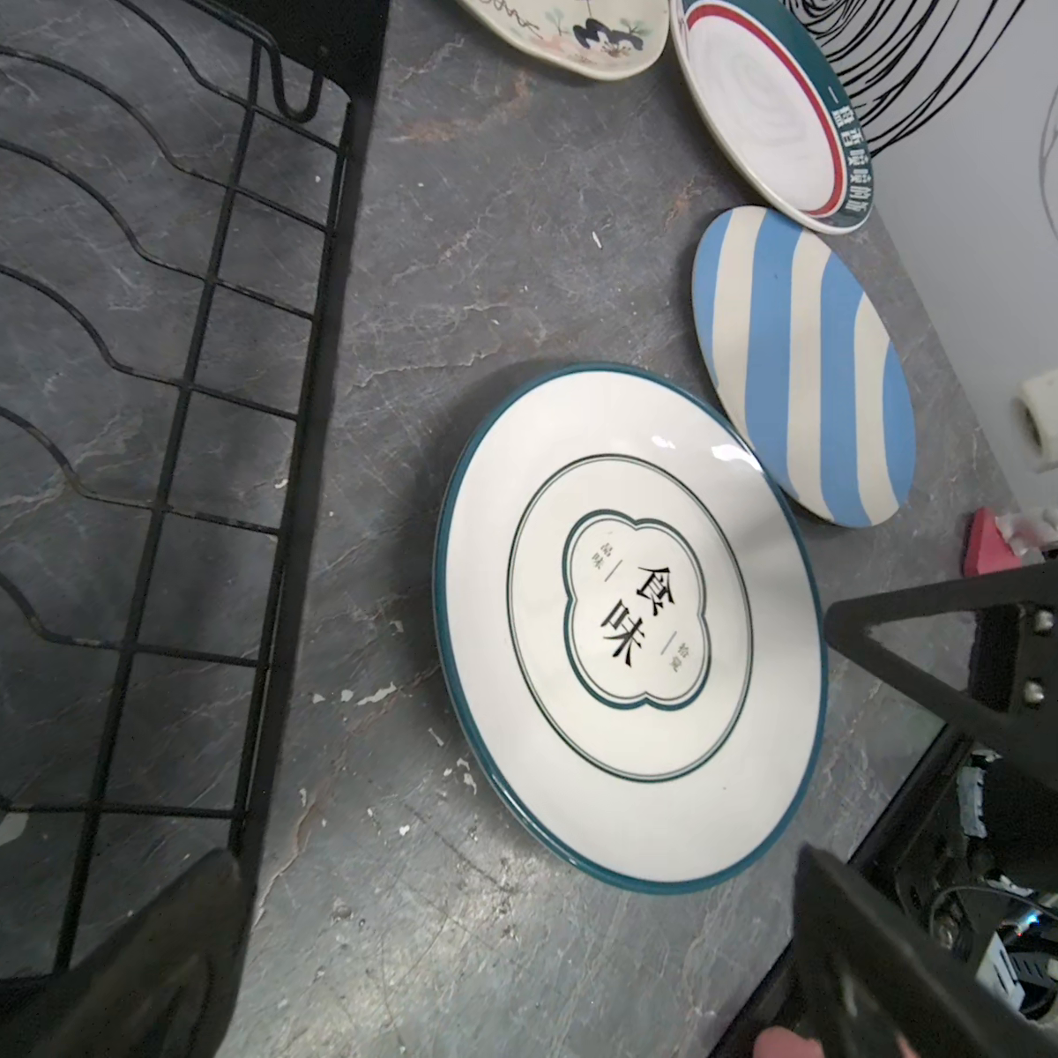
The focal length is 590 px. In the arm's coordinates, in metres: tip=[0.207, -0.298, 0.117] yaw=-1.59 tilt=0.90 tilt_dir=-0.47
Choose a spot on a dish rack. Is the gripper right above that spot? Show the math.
Dish rack: pixel (18, 222)
Spot straight below the gripper: (340, 815)
Error right in the picture ≈ -0.113 m
Error up in the picture ≈ 0.163 m
Picture right, in the arm's axes = (cos(yaw), sin(yaw)) = (cos(-1.59), sin(-1.59)) = (-0.019, -1.000)
Picture up, in the arm's axes = (-sin(yaw), cos(yaw)) = (1.000, -0.019)
Move = error right · picture right + error up · picture up = -0.113 · (-0.019, -1.000) + 0.163 · (1.000, -0.019) = (0.165, 0.110) m
Goal = tip + move = (0.207, -0.298) + (0.165, 0.110) = (0.372, -0.188) m
Length of the move = √(0.165² + 0.110²) = 0.198 m
Lined up (within 0.02 m)? 0.198 ≥ 0.02, so no
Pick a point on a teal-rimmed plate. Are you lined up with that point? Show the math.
Teal-rimmed plate: pixel (623, 582)
Spot straight below the gripper: (340, 815)
Error right in the picture ≈ 0.112 m
Error up in the picture ≈ 0.082 m
Picture right, in the arm's axes = (cos(yaw), sin(yaw)) = (cos(-1.59), sin(-1.59)) = (-0.019, -1.000)
Picture up, in the arm's axes = (-sin(yaw), cos(yaw)) = (1.000, -0.019)
Move = error right · picture right + error up · picture up = 0.112 · (-0.019, -1.000) + 0.082 · (1.000, -0.019) = (0.080, -0.114) m
Goal = tip + move = (0.207, -0.298) + (0.080, -0.114) = (0.287, -0.412) m
Length of the move = √(0.080² + (-0.114)²) = 0.139 m
Lined up (within 0.02 m)? 0.139 ≥ 0.02, so no
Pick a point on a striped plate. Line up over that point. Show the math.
Striped plate: pixel (800, 354)
Spot straight below the gripper: (340, 815)
Error right in the picture ≈ 0.264 m
Error up in the picture ≈ 0.239 m
Picture right, in the arm's axes = (cos(yaw), sin(yaw)) = (cos(-1.59), sin(-1.59)) = (-0.019, -1.000)
Picture up, in the arm's axes = (-sin(yaw), cos(yaw)) = (1.000, -0.019)
Move = error right · picture right + error up · picture up = 0.264 · (-0.019, -1.000) + 0.239 · (1.000, -0.019) = (0.234, -0.269) m
Goal = tip + move = (0.207, -0.298) + (0.234, -0.269) = (0.441, -0.567) m
Length of the move = √(0.234² + (-0.269)²) = 0.357 m
Lined up before moving (within 0.02 m)? 0.357 ≥ 0.02, so no
